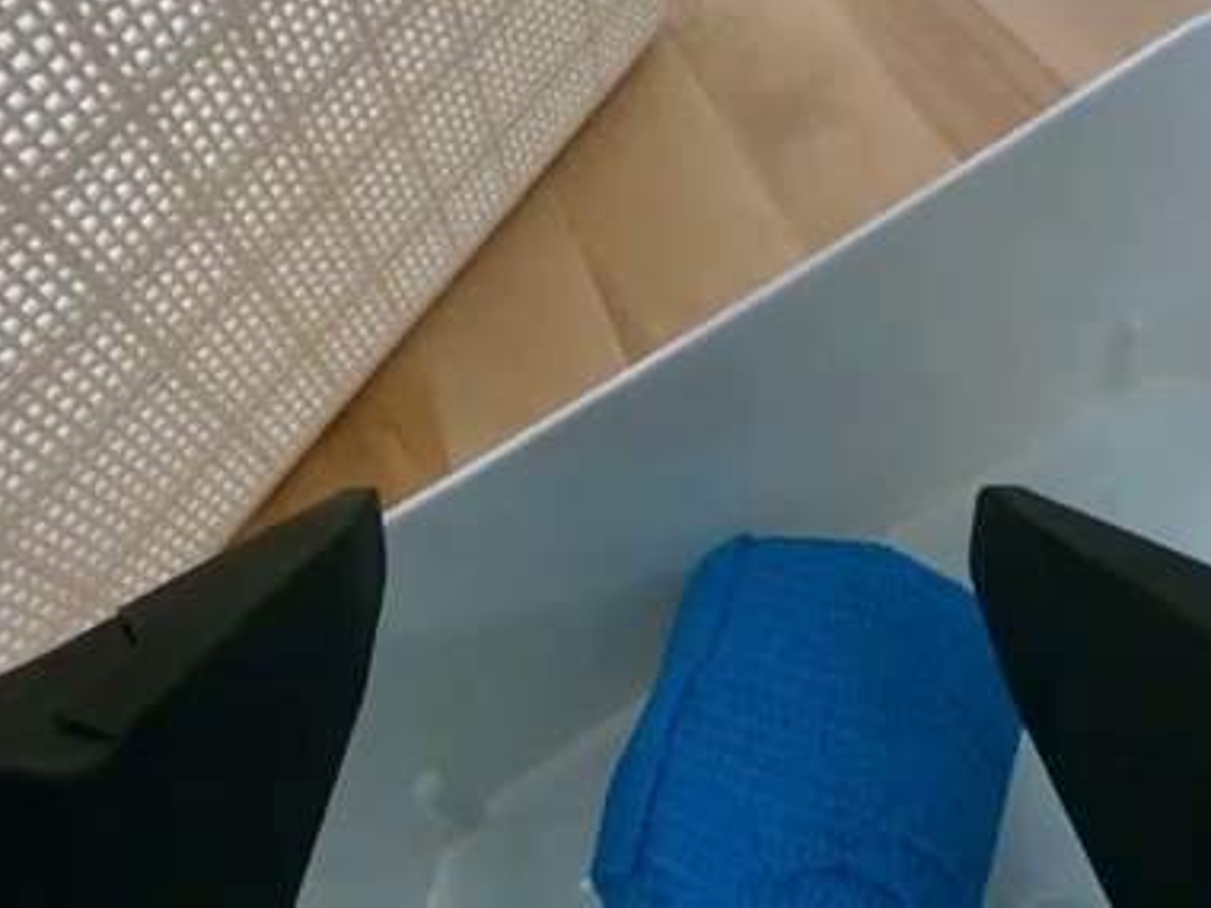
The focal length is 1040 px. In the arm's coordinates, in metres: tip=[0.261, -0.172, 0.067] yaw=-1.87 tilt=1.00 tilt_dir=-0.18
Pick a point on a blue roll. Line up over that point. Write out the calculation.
Blue roll: pixel (801, 715)
Where the gripper would land: (721, 658)
Gap right in the picture ≈ 0.010 m
Gap up in the picture ≈ -0.008 m
Picture right, in the arm's axes = (cos(yaw), sin(yaw)) = (cos(-1.87), sin(-1.87)) = (-0.295, -0.956)
Picture up, in the arm's axes = (-sin(yaw), cos(yaw)) = (0.956, -0.295)
Move = gap right × picture right + gap up × picture up = 0.010 × (-0.295, -0.956) + (-0.008) × (0.956, -0.295) = (-0.011, -0.007) m
Goal = tip + move = (0.261, -0.172) + (-0.011, -0.007) = (0.250, -0.179) m
Length of the move = √((-0.011)² + (-0.007)²) = 0.013 m
Already lined up (within 0.02 m)? 0.013 < 0.02, so yes
